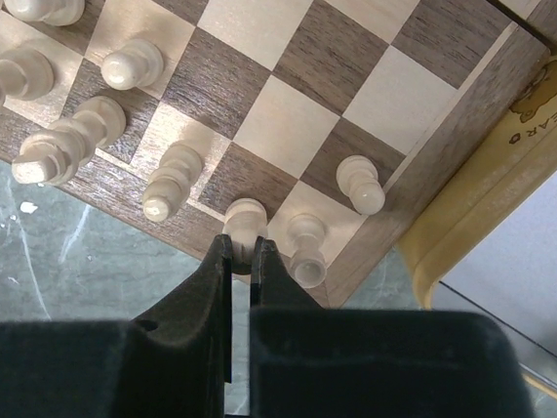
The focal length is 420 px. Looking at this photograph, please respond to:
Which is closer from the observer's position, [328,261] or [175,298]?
[175,298]

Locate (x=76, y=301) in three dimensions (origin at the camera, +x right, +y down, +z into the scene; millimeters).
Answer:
(-109, 50, 227)

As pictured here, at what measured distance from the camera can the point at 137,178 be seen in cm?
17.0

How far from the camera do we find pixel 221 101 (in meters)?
0.156

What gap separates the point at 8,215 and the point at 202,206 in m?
0.105

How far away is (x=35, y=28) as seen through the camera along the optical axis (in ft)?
0.473

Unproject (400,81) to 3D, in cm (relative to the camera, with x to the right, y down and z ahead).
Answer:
(4.4, -4.6, 15.3)

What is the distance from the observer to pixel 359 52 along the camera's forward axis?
0.148 metres

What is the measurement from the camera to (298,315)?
3.4 cm

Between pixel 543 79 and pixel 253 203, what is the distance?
0.120 m

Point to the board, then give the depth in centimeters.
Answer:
[276, 121], 15.9 centimeters

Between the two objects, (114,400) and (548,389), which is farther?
(548,389)

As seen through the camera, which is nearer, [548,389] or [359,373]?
[359,373]

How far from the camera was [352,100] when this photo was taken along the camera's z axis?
0.512ft

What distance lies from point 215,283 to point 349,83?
0.092 m

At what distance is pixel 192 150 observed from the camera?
0.531ft

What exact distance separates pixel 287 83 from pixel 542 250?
0.154 metres

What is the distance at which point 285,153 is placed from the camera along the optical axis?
0.165 m
